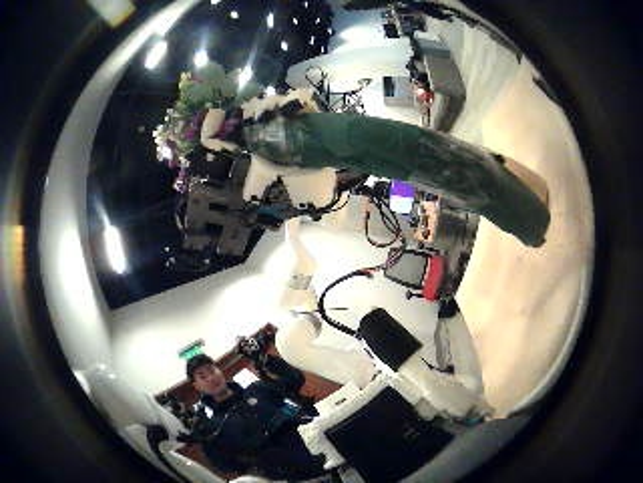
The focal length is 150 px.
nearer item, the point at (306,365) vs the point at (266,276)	The point at (306,365).
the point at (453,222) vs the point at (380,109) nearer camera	The point at (453,222).
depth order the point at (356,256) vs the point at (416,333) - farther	The point at (356,256).
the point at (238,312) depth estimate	1.84 metres.
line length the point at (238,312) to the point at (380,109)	5.06 metres.
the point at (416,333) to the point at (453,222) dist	1.55 metres.
